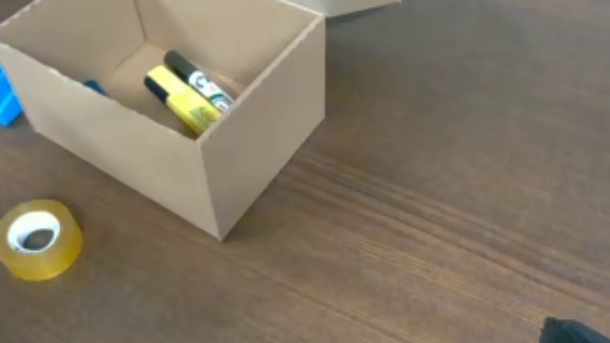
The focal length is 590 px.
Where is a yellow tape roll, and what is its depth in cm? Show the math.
Location: (37, 240)
Edges: (8, 266), (69, 212)
Size in pixels = √((69 - 8)² + (266 - 212)²) = 81 px
Actual size ≈ 5.1 cm
Depth = focal length · actual size / size in pixels = 590 · 5.1 / 81 = 37.1 cm
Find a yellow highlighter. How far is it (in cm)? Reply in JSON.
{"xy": [166, 86], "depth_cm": 48.4}
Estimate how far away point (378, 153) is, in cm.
43.9
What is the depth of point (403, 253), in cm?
38.3
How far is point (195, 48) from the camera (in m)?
0.508
